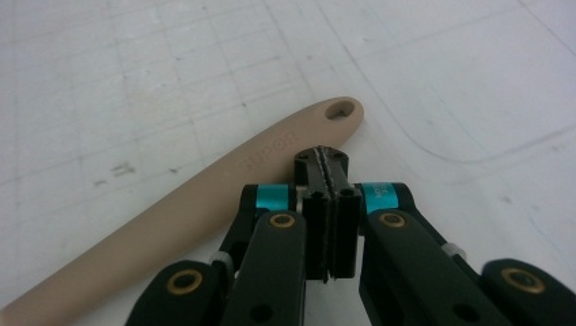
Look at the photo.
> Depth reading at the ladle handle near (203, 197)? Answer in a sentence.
From the viewpoint of this photo, the ladle handle near (203, 197) is 0.083 metres away.
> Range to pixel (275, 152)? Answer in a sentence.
Seen from the camera, pixel (275, 152) lies at a depth of 0.091 metres.
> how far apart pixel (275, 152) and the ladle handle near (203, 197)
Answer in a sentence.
The ladle handle near (203, 197) lies at a distance from pixel (275, 152) of about 0.025 metres.
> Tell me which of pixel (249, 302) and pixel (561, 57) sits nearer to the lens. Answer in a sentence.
The nearer to the camera, of pixel (249, 302) and pixel (561, 57), is pixel (249, 302).
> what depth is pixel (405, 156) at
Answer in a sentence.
The z-distance from the camera to pixel (405, 156) is 0.118 metres.
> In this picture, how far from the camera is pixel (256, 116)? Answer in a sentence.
Seen from the camera, pixel (256, 116) lies at a depth of 0.127 metres.
